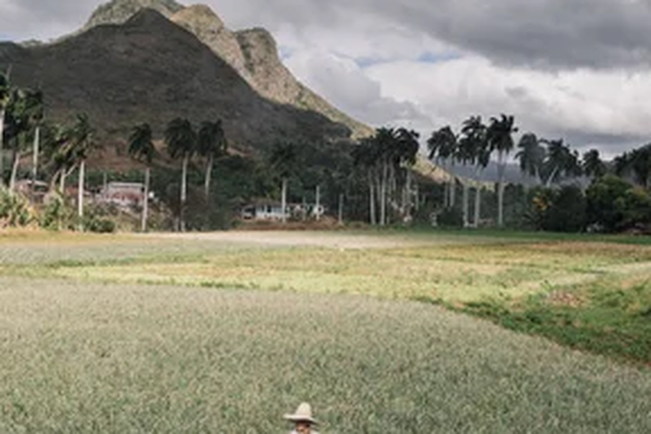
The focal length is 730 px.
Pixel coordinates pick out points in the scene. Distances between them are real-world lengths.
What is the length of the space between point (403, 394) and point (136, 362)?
665 centimetres

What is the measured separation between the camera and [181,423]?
13.1 metres

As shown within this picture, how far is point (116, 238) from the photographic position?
75.8 meters

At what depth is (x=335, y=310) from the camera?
28.6 m

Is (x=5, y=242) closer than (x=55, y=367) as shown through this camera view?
No

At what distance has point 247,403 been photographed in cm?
1454

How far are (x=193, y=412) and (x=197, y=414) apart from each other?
17 centimetres

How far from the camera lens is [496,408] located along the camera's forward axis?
575 inches

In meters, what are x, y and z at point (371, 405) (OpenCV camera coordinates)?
(0.96, 3.68, 14.53)

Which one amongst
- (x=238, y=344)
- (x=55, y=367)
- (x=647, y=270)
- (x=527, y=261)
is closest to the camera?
(x=55, y=367)

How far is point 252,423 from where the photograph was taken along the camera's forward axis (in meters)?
13.3

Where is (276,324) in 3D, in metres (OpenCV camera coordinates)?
(-1.50, 3.52, 24.79)

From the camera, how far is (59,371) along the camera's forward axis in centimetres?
1713

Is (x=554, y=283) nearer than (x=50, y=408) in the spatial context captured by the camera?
No

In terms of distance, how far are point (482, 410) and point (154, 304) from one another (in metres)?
18.2

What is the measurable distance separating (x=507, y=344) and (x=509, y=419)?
8.75 m

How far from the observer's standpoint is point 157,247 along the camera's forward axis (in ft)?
216

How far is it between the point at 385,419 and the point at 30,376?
802cm

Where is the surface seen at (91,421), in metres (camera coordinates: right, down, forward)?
(-3.89, 3.45, 13.24)

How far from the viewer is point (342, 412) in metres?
14.1

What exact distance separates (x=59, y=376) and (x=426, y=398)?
7.86m

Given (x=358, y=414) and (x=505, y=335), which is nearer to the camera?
(x=358, y=414)

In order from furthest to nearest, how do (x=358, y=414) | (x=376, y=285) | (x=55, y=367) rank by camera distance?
(x=376, y=285) > (x=55, y=367) > (x=358, y=414)
